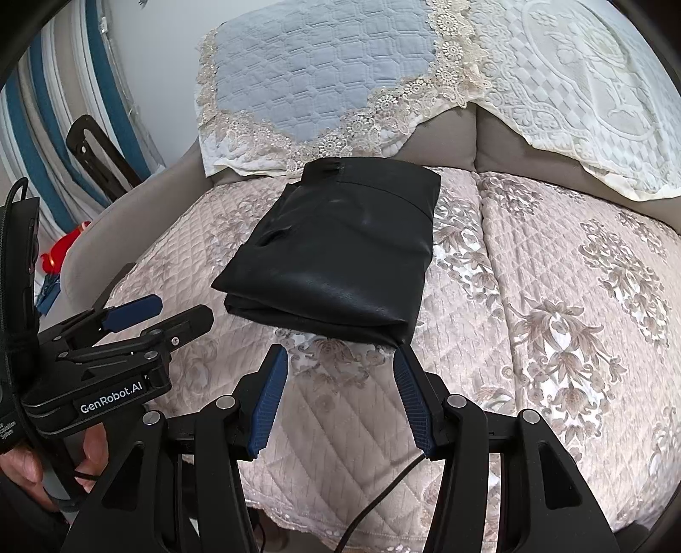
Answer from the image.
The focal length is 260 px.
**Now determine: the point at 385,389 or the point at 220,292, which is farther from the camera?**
It would be the point at 220,292.

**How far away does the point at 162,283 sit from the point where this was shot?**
It's roughly 14.4 inches from the lens.

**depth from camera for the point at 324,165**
Depth: 12.9 inches.

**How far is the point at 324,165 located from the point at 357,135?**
approx 8.0 inches

